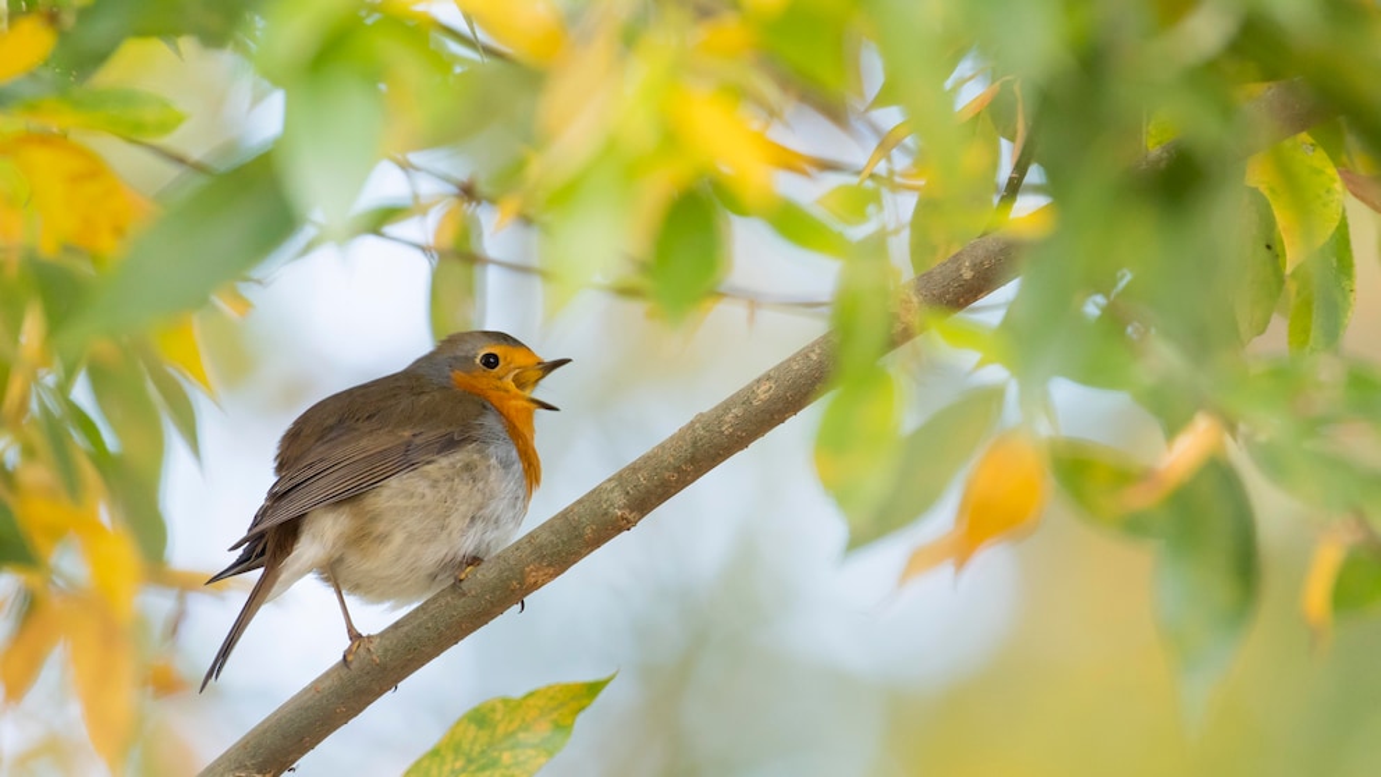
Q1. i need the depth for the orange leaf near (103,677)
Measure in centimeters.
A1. About 53.3 centimeters.

